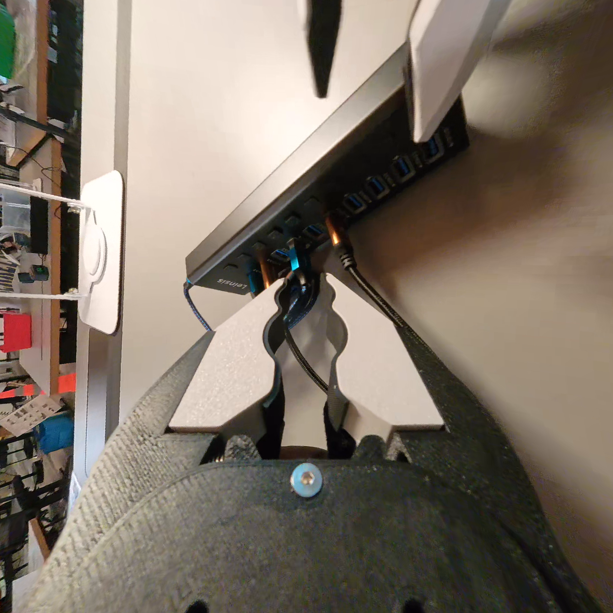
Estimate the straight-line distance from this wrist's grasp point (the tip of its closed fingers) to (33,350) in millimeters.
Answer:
2010

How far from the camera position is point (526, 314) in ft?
0.369

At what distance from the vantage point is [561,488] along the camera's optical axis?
107mm

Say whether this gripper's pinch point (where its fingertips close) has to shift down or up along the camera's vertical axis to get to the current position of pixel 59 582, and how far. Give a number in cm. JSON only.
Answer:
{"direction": "down", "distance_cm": 6.0}

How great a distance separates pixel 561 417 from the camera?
10.6cm

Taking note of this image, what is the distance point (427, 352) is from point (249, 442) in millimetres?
61

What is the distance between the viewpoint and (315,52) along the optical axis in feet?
0.347

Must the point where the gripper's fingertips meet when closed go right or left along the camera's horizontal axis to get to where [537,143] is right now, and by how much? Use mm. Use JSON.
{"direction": "right", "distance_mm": 99}

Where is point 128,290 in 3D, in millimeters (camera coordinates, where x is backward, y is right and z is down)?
(-342, -236, -21)

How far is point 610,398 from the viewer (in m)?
0.098

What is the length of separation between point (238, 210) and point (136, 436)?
116mm

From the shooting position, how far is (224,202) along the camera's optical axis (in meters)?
0.228

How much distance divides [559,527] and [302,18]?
0.229 meters

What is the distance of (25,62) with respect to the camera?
1.237 m

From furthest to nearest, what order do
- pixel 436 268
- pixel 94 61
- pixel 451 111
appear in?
pixel 94 61 > pixel 436 268 > pixel 451 111

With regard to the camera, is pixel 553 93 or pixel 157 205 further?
pixel 157 205

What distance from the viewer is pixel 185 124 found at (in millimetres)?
262

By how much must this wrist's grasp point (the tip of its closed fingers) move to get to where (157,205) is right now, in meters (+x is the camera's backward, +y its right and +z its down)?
(-0.144, -0.172, -0.101)

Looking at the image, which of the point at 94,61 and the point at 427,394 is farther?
the point at 94,61

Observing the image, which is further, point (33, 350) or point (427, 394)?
point (33, 350)

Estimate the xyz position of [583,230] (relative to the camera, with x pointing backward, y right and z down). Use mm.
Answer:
(-102, 110, -30)

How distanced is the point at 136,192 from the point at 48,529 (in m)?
5.157

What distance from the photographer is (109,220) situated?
363 millimetres

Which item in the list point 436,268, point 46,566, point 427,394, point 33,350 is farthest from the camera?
point 33,350

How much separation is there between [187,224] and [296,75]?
0.525ft

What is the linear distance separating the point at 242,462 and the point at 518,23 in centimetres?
19.8

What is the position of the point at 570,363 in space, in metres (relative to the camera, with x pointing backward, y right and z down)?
(-0.105, 0.107, 0.023)
